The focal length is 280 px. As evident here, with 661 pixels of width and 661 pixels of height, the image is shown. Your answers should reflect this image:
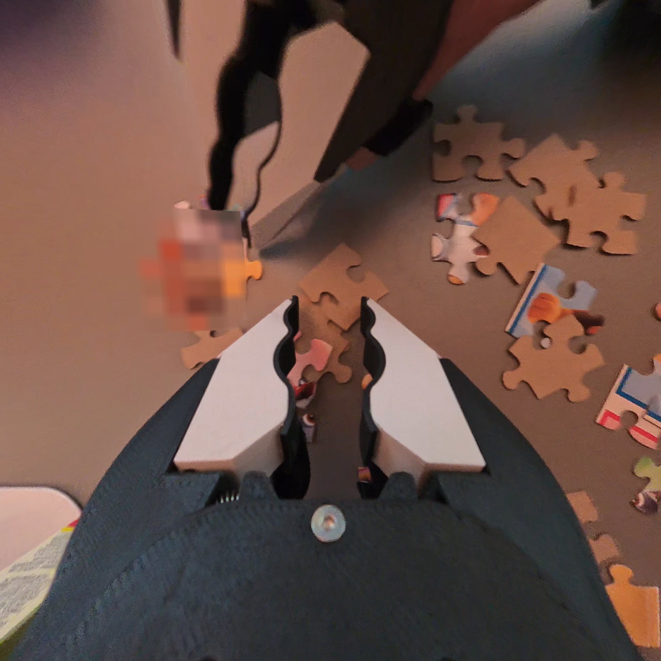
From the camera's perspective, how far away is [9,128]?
0.18 m

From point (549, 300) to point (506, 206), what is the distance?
5.8 centimetres

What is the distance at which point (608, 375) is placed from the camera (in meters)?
0.15

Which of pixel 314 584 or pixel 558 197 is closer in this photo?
pixel 314 584

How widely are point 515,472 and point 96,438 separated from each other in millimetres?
215

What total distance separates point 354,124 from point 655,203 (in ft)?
0.60

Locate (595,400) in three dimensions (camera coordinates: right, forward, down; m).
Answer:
(0.147, 0.154, 0.039)

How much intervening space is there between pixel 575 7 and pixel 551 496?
258 mm

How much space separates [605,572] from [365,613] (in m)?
0.20

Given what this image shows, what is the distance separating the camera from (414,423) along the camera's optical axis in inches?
2.80

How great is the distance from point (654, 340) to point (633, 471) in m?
0.07

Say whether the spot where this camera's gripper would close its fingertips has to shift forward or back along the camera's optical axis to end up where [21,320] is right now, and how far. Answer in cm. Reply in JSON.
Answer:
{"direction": "forward", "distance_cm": 2.2}

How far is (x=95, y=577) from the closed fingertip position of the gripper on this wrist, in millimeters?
126

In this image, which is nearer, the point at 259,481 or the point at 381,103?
the point at 259,481

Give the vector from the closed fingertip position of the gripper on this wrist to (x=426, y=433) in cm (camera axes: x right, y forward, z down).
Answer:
(2.4, -8.3, 4.1)

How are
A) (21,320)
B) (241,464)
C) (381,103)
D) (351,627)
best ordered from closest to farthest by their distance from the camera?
(351,627), (241,464), (381,103), (21,320)

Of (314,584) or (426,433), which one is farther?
(426,433)

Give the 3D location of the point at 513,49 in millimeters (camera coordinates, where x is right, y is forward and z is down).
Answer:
(106, 160, -162)

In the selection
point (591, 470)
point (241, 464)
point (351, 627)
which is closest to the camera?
point (351, 627)

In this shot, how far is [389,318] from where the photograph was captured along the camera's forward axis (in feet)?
0.38

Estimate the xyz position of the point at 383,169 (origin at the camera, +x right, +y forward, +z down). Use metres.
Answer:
(0.031, 0.163, -0.095)

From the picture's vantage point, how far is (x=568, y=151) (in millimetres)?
156

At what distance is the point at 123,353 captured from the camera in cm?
16.9

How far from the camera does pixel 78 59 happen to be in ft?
0.57

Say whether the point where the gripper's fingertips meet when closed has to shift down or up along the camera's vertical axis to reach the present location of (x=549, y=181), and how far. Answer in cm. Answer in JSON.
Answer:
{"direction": "up", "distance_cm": 6.9}

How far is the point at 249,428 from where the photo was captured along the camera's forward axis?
0.07m

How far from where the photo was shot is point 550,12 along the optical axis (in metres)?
0.16
